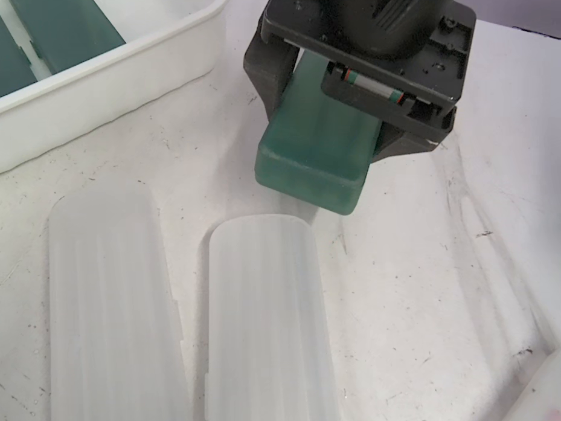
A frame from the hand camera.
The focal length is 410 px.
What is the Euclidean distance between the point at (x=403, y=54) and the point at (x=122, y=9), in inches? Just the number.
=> 13.7
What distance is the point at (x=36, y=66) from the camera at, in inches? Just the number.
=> 14.9
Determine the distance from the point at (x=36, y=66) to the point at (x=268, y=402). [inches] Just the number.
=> 13.8
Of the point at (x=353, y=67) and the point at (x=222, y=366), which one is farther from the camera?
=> point at (x=222, y=366)
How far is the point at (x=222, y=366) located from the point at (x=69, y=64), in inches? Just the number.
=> 10.8
